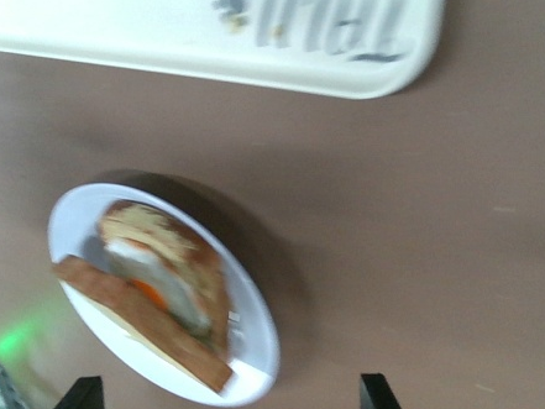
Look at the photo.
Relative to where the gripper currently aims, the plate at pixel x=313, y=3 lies 36 mm to the right and 154 mm up.
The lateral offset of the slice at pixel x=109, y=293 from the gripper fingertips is 94 mm to the left.
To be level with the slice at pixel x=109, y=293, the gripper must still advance 162 mm.
